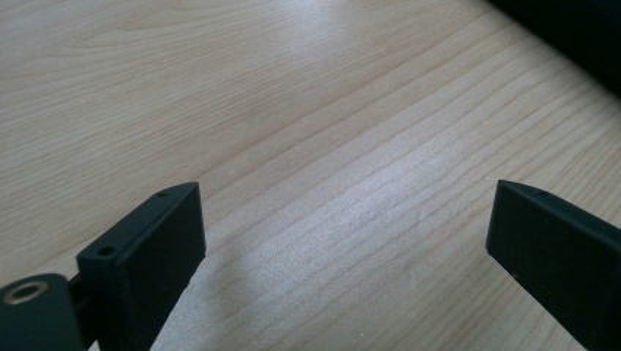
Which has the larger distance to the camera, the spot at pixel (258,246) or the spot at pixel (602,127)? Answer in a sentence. The spot at pixel (602,127) is farther.
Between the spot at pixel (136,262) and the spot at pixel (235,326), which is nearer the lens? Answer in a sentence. It's the spot at pixel (136,262).
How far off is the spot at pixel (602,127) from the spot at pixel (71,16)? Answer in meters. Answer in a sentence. It's about 0.271 m.
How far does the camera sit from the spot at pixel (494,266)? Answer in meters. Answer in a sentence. The depth is 0.114 m.
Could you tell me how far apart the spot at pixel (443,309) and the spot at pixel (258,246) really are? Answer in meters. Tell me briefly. Estimated: 0.068 m.
